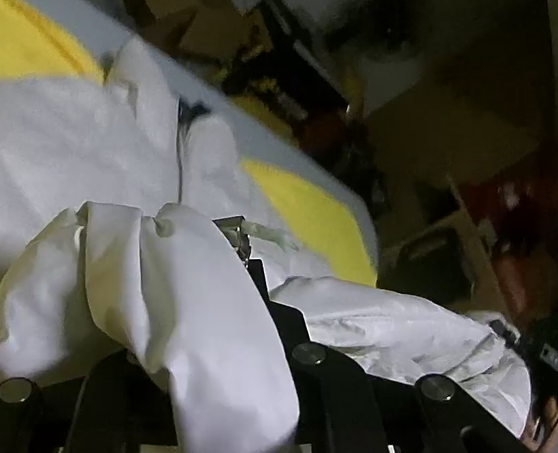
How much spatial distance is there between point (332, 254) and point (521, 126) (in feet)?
6.14

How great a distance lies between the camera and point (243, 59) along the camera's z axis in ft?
5.53

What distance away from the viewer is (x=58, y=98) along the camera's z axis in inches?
13.12

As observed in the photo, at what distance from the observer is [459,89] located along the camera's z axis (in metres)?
2.38

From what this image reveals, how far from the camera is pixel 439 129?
241.1cm

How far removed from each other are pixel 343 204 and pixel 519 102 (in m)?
1.72

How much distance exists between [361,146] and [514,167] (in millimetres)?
920

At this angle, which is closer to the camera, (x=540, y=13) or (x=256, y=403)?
(x=256, y=403)

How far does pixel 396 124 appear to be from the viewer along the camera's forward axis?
2614 mm

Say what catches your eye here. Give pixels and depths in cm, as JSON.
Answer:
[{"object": "white padded jacket", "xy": [41, 155], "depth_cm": 29.0}]

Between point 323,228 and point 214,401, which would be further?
point 323,228

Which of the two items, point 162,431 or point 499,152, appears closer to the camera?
point 162,431

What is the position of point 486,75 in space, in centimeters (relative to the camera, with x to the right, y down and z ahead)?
(133.2, -88.1, 227.7)

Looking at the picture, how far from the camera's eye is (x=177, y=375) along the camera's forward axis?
0.08m

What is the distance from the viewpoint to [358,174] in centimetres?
239.4

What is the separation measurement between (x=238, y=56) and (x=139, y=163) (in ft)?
4.75

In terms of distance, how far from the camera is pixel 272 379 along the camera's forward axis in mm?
84

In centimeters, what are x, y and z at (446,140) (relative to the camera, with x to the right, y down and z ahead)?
(103.0, -48.7, 236.5)
